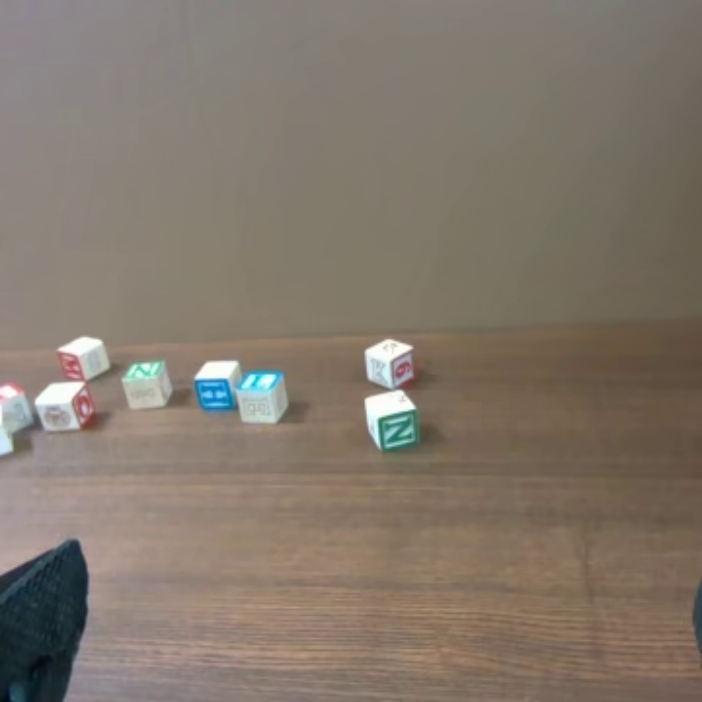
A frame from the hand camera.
Only counting the approach direction, the green-faced cube located at (390, 410) is forward of the fingertip plane by 0.319 meters.
The straight-line distance between the gripper tips and the top cube located at (390, 357) is 0.432 meters.
